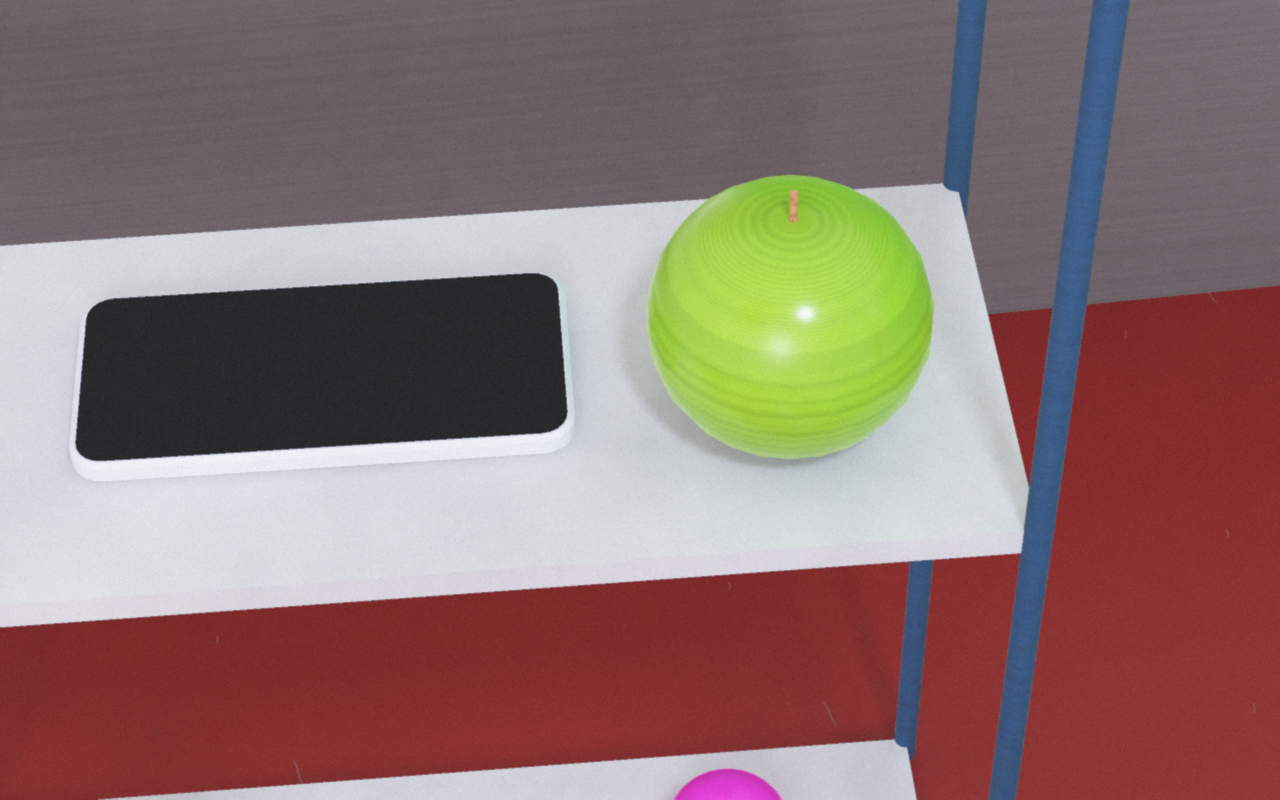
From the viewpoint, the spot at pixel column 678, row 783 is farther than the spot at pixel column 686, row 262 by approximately 0.327 m.
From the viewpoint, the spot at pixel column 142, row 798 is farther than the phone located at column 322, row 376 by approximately 0.274 m.
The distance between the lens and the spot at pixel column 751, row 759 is 1.138 m.
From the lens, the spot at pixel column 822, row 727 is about 1.160 m away.
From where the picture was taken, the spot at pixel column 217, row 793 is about 1.130 m away.
